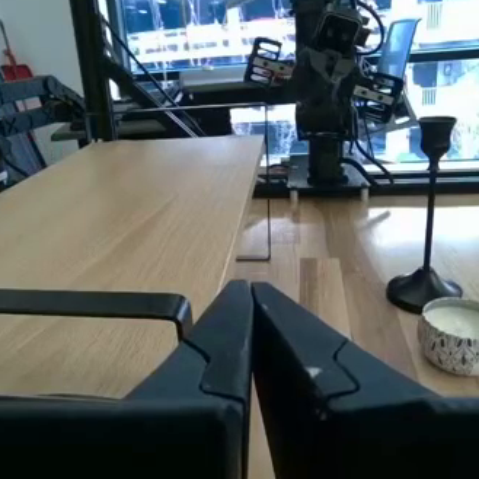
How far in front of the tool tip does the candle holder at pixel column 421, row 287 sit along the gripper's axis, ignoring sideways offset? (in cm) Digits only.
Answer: 28.8
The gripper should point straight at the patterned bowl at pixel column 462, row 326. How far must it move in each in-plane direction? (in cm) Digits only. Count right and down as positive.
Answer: (18.4, 15.3)
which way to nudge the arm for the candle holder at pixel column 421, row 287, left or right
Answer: right
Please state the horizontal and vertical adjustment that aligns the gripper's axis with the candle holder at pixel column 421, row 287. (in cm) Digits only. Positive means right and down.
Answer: (18.3, 15.9)
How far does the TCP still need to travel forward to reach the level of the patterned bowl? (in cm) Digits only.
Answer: 21.6
